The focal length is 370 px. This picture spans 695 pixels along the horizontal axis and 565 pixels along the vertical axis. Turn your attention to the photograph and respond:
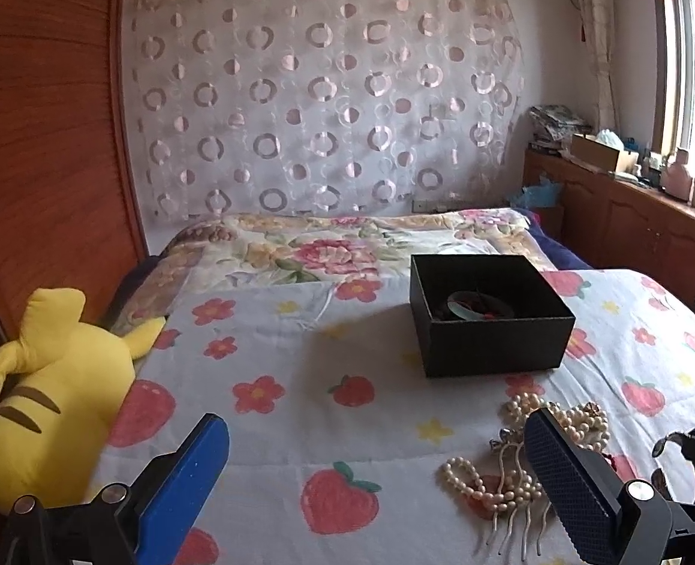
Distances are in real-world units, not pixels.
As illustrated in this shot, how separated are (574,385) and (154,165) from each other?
89.55 inches

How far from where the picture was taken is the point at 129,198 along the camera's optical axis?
3.606ft

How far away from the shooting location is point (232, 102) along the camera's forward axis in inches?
71.80

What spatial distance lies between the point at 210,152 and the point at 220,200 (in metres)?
0.299

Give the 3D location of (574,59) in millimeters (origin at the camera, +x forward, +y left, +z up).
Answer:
(1798, -1470, 1550)

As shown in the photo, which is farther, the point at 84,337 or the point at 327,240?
the point at 327,240

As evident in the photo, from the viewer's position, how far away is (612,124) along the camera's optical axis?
163.5 centimetres

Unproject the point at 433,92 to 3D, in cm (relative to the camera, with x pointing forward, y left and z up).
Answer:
(189.8, -47.5, 110.9)

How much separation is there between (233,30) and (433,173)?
4.805 ft

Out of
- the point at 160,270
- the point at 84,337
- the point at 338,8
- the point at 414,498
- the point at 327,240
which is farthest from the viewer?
the point at 338,8

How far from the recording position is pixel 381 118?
1964 mm

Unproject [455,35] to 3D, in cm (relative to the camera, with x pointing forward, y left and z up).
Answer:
(173.0, -58.6, 145.7)

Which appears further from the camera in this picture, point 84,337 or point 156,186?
point 156,186

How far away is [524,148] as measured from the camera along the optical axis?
2088 mm

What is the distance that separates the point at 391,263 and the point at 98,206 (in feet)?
3.034

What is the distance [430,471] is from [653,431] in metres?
0.197

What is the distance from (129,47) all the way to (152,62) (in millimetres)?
202

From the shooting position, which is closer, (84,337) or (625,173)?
(84,337)

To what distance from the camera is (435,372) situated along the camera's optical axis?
290 millimetres

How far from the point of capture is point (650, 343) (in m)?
0.306

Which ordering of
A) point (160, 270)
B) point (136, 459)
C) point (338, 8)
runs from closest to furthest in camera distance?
point (136, 459) < point (160, 270) < point (338, 8)

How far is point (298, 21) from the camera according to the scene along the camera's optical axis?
165.1cm

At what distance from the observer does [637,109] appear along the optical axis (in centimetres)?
145.3
